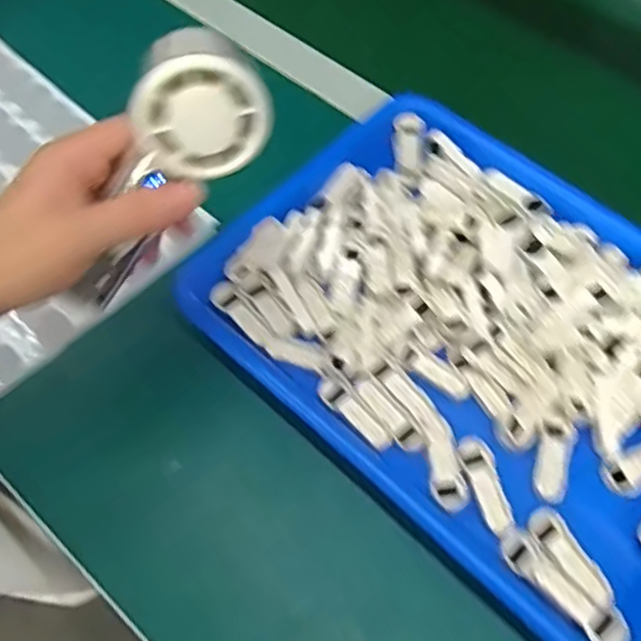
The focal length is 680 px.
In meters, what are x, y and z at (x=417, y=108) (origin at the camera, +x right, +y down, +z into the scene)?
(0.075, -0.165, 0.510)

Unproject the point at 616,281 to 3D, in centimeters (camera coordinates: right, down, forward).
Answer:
(19.1, -2.6, 43.4)

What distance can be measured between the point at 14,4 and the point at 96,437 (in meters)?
0.498

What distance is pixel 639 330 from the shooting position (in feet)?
1.377

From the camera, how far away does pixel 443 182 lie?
1.580 feet

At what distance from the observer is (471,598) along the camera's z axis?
37.8cm

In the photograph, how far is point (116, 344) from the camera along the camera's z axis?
17.23 inches

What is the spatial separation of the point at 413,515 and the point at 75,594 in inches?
20.20

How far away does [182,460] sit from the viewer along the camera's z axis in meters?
0.415

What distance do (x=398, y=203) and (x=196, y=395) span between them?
18.6cm

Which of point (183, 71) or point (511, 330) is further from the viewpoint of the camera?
point (511, 330)

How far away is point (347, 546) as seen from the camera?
0.391 meters

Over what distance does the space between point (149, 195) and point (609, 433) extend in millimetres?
292

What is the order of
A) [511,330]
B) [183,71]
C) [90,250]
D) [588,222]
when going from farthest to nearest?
[588,222], [511,330], [90,250], [183,71]

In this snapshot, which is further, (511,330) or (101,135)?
(511,330)

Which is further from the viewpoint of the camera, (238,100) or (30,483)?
(30,483)

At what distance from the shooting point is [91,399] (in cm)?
42.4

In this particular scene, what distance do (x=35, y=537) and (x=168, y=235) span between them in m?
0.390

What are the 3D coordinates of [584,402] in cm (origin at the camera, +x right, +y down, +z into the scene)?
(15.8, 4.8, 41.1)

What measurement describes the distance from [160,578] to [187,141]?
23.4 centimetres

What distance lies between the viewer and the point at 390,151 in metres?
0.500

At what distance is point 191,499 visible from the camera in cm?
40.6

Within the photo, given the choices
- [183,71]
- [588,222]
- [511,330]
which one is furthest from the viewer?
[588,222]
